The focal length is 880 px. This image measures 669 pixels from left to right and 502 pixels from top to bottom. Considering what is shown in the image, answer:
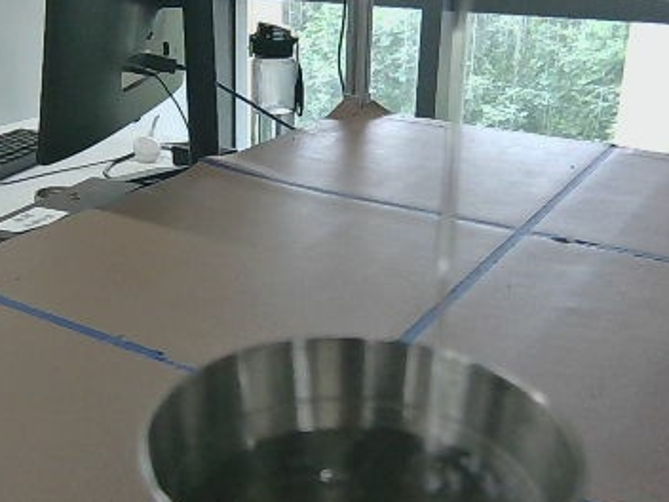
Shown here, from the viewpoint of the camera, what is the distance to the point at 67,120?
95.2 cm

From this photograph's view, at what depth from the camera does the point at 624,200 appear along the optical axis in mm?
1007

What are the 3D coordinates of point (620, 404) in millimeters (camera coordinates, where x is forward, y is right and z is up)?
(598, 185, -99)

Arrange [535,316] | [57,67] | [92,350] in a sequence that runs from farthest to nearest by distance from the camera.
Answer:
1. [57,67]
2. [535,316]
3. [92,350]

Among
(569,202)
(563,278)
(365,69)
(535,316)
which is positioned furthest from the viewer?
(365,69)

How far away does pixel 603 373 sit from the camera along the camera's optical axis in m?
0.635

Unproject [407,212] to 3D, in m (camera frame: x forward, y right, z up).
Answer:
(0.939, 0.076, 0.041)

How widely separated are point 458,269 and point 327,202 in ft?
0.695

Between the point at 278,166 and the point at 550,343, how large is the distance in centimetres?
49.6

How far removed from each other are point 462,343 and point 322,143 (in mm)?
581

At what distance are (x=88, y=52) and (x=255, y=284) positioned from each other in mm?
385

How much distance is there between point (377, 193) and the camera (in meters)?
0.998

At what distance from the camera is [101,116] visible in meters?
1.034

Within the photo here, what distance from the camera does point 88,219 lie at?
88.3 centimetres

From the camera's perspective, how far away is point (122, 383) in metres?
0.590

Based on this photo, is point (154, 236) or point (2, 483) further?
point (154, 236)

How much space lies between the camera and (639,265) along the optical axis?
2.714 ft

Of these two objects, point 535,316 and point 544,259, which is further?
point 544,259

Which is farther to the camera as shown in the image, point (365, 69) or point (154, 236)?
point (365, 69)

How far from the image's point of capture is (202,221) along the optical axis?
0.890 meters

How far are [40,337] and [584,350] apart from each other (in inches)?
15.76

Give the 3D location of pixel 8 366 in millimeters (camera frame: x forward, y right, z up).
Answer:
(604, -227, -80)

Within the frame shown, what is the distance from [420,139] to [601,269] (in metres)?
0.469
